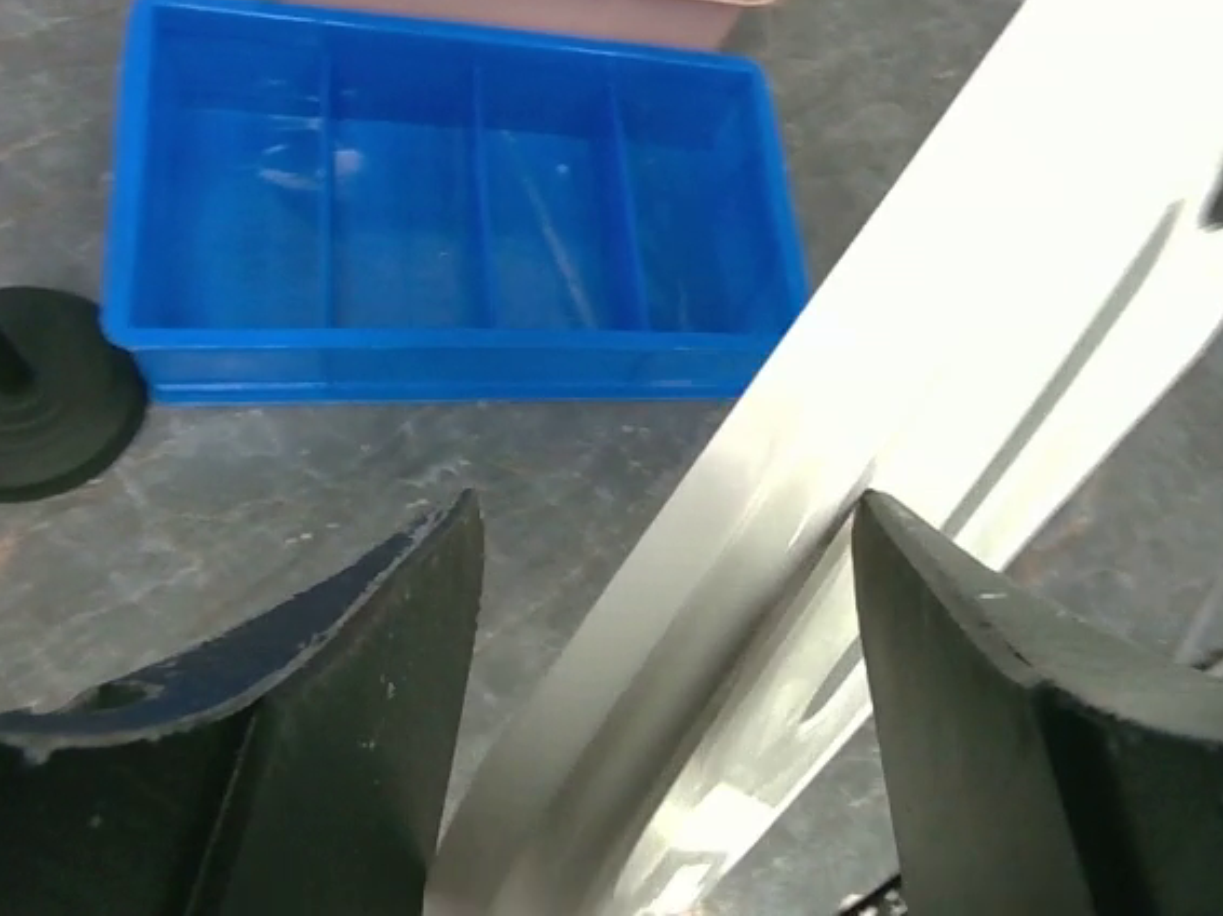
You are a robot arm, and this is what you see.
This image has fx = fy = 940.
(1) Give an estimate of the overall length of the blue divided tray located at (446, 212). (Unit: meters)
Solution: 0.347 meters
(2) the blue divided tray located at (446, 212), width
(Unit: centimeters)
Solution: 20.7 centimeters
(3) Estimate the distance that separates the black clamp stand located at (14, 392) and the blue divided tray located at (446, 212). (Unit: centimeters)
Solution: 24.1 centimeters
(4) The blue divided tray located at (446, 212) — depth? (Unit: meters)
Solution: 0.565 meters
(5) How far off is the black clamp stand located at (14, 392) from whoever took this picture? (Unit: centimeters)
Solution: 43.9 centimeters
